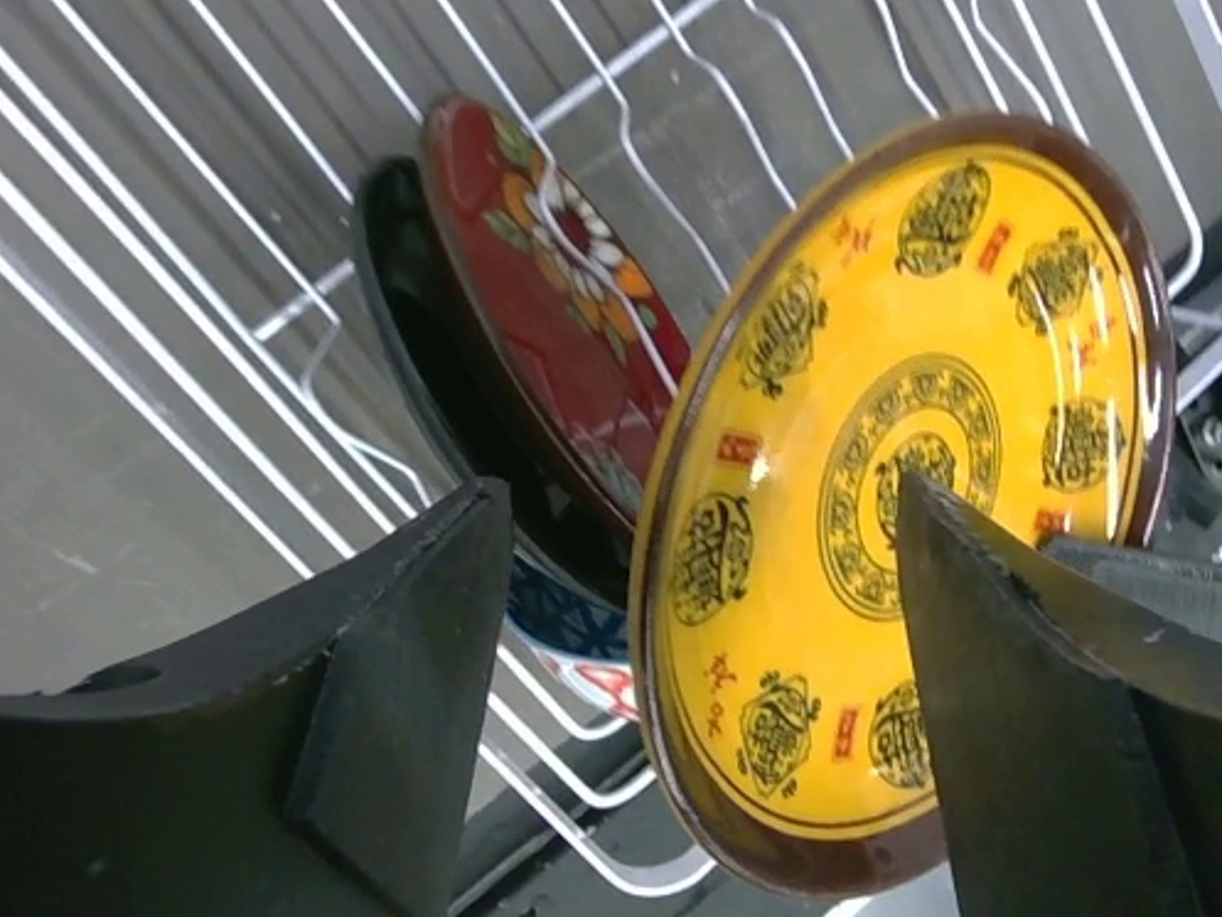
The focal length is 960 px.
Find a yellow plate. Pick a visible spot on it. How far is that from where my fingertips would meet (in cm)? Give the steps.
Where the fingertips would meet: at (699, 499), depth ≈ 14.9 cm
Yellow plate: at (952, 313), depth ≈ 19.1 cm
Forward = object depth − fingertip depth = 19.1 − 14.9 = 4.2 cm
Right of the fingertips ≈ 5.1 cm
Down from the fingertips ≈ -3.1 cm
Total distance = √(forward² + right² + down²) = √(4.2² + 5.1² + (-3.1)²) = 7.3 cm
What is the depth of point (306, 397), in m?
0.324
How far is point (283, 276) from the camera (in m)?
0.316
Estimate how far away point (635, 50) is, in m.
0.345
